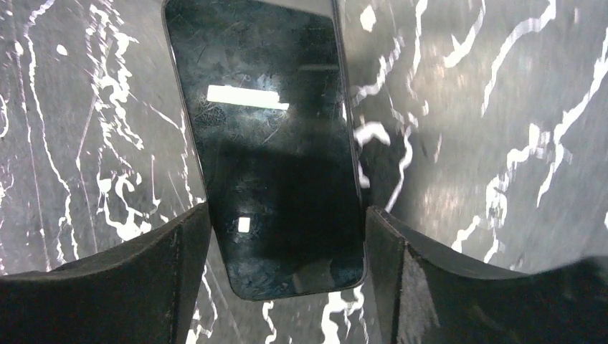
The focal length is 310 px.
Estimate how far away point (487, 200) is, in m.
0.140
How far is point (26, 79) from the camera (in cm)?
16.9
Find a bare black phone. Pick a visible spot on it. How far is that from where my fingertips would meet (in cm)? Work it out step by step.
Where the fingertips would meet: pixel (288, 212), depth ≈ 14.9 cm
Bare black phone: pixel (256, 51), depth ≈ 11.5 cm
Forward = object depth − fingertip depth = 11.5 − 14.9 = -3.4 cm
Right of the fingertips ≈ -1.0 cm
Down from the fingertips ≈ -6.3 cm
Straight-line distance = √(forward² + right² + down²) = √((-3.4)² + (-1.0)² + (-6.3)²) = 7.2 cm
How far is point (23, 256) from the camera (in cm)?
21.0
